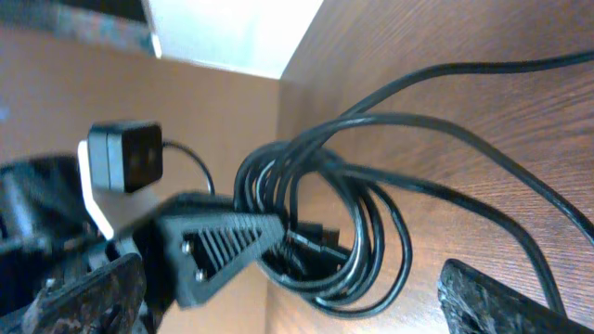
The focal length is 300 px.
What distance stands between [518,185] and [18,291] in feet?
1.144

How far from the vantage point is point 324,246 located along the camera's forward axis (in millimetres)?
201

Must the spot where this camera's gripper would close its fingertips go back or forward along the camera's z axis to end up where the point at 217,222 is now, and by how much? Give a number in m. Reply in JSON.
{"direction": "forward", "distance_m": 0.096}

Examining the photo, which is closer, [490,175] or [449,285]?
[449,285]

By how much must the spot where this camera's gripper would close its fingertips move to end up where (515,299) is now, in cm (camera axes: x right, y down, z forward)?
(5.1, -0.4, -2.7)

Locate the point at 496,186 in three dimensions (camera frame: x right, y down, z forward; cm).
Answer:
(14.6, 1.5, 21.6)

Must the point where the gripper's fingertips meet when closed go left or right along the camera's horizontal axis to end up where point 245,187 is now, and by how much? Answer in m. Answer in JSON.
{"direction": "left", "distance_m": 0.031}

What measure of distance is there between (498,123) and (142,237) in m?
0.254

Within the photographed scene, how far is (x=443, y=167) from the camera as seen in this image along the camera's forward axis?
0.267m

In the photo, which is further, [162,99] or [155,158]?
[162,99]

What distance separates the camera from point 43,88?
752mm

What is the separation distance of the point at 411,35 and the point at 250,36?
52.7 centimetres

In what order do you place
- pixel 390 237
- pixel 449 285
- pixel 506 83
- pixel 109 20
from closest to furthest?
1. pixel 449 285
2. pixel 506 83
3. pixel 390 237
4. pixel 109 20

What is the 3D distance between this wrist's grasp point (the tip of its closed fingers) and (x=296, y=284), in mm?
112

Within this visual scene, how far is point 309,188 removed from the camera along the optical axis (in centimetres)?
59.4

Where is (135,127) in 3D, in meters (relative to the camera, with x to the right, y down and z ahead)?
(-0.101, -0.024, 0.190)

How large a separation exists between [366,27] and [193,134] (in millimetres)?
570

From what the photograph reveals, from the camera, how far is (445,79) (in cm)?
27.4

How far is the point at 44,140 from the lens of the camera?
0.737 m

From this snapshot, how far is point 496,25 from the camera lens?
0.753 ft

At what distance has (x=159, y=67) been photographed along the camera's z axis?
843 mm

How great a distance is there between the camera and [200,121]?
2.802 feet

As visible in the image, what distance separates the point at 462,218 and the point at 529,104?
0.314 ft

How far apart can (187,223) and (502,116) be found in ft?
0.757

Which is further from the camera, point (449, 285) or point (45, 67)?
point (45, 67)

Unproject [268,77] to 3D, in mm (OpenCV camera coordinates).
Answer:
(-80, -275, 936)

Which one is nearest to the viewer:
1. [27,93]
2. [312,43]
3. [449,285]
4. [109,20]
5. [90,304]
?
[90,304]
